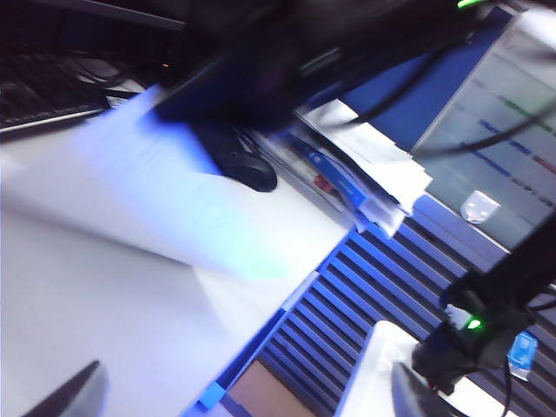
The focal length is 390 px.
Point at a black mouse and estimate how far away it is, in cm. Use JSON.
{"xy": [246, 167], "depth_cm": 63.1}
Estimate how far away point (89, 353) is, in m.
0.307
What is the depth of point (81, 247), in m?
0.381
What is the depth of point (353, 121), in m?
0.847
